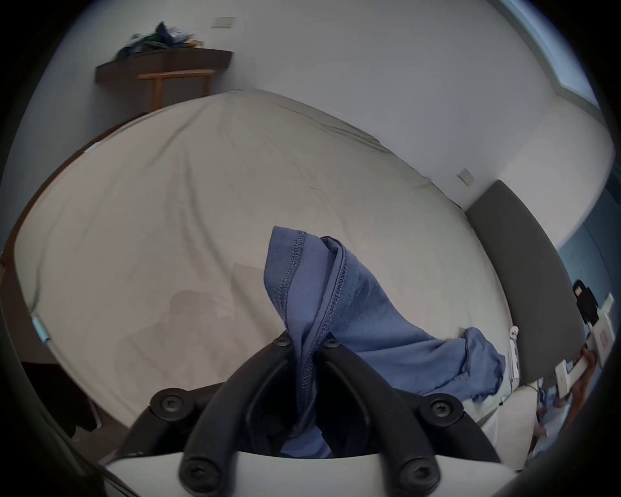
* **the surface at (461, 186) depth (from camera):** 1179 mm
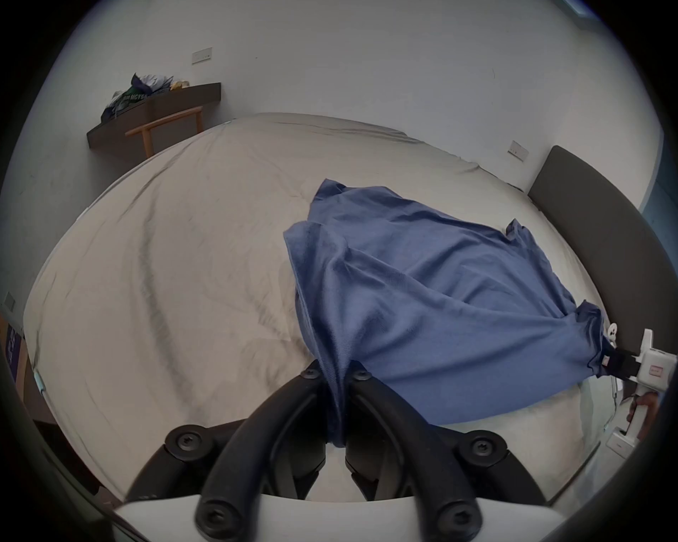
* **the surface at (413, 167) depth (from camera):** 567 mm
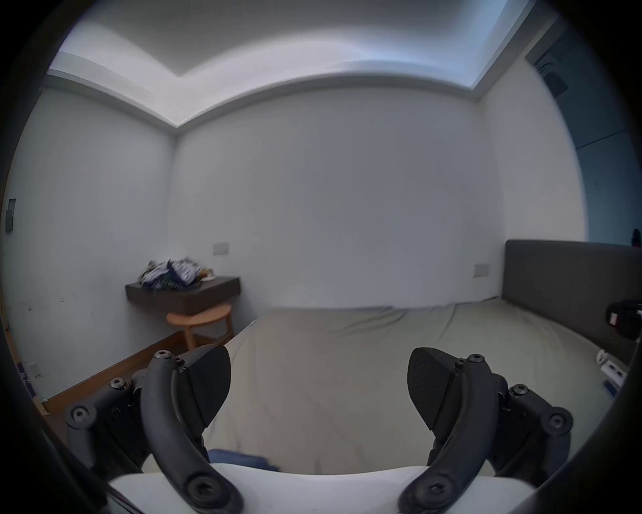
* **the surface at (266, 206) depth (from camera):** 1419 mm
